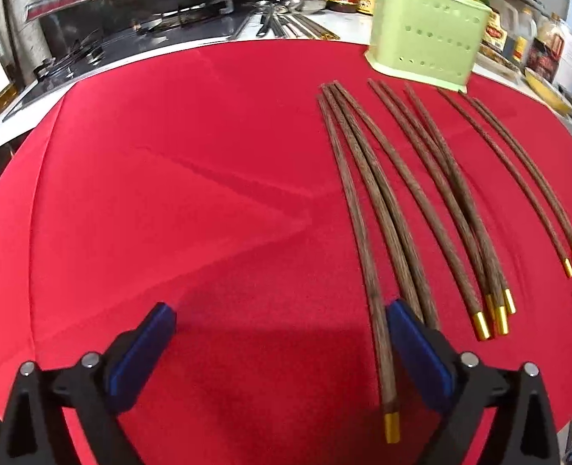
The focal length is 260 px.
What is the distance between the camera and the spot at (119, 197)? 15.5 centimetres
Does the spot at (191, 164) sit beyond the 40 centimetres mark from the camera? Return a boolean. false
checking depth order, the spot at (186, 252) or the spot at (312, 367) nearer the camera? the spot at (312, 367)
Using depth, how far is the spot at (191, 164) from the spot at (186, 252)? 6.8 centimetres
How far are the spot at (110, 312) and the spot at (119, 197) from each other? 8.3 centimetres
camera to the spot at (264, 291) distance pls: 12.2 centimetres
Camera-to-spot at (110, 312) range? 11.3 centimetres
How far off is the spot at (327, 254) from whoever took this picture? 13.3 centimetres
